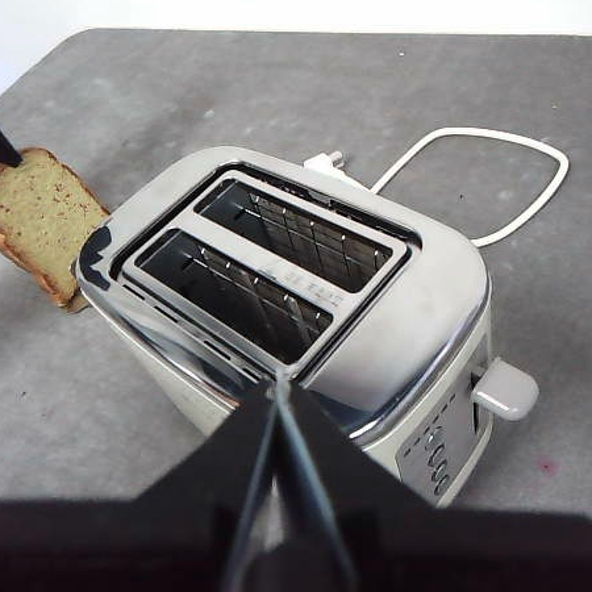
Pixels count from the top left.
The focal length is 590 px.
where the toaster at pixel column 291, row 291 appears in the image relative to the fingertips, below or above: above
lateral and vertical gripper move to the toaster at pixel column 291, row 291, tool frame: right 0.2 cm; down 5.3 cm
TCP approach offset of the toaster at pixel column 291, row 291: 18.2 cm
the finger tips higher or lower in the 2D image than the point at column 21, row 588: higher
